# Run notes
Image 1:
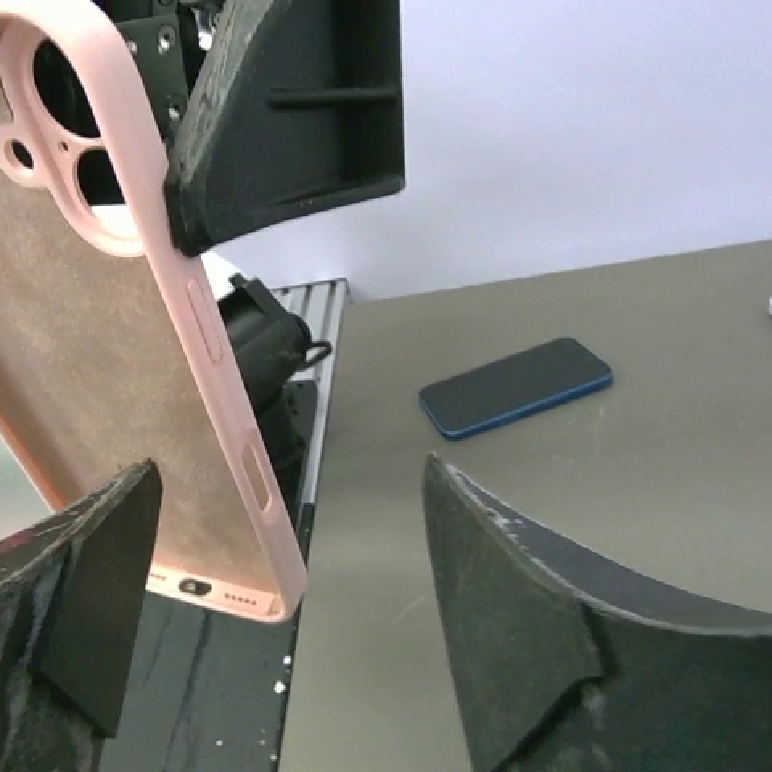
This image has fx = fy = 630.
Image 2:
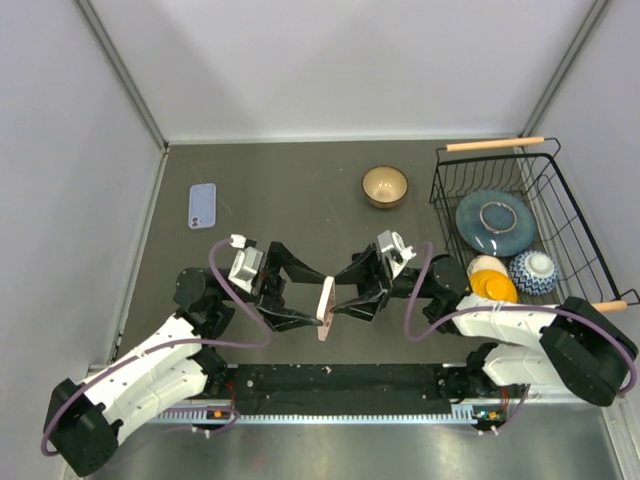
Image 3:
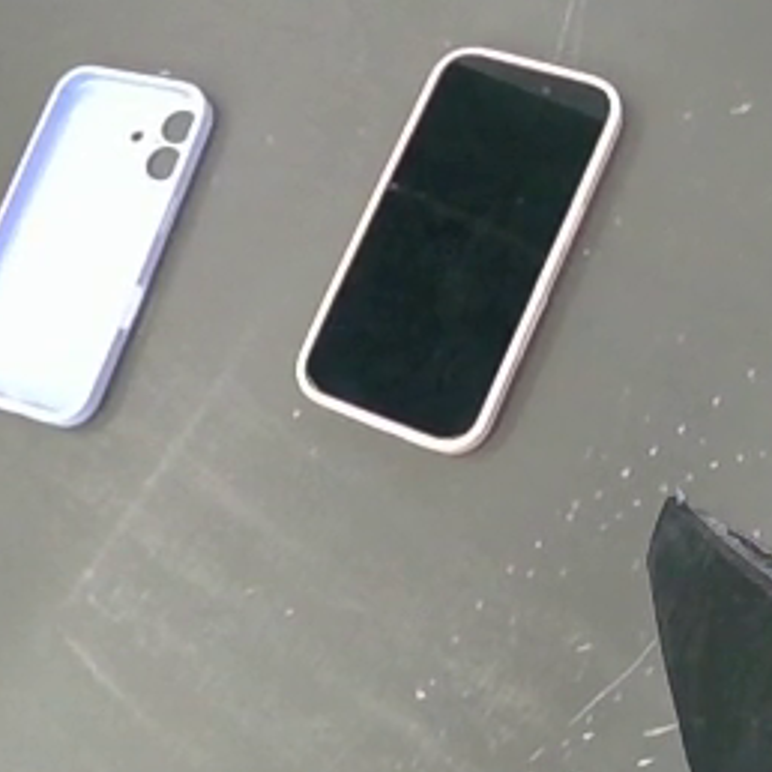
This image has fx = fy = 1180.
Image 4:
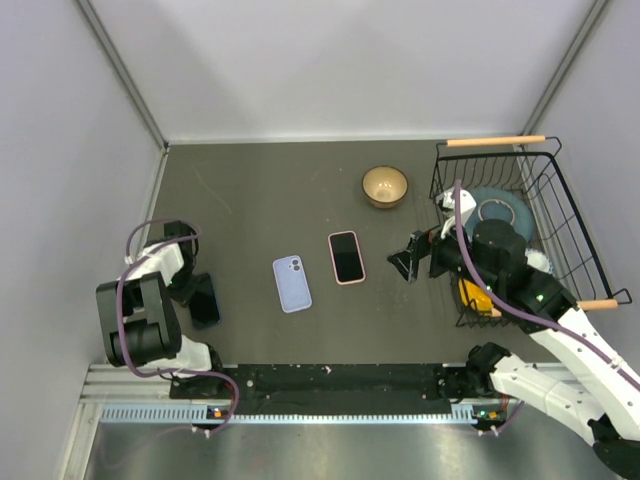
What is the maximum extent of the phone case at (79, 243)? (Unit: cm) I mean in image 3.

15.6 centimeters

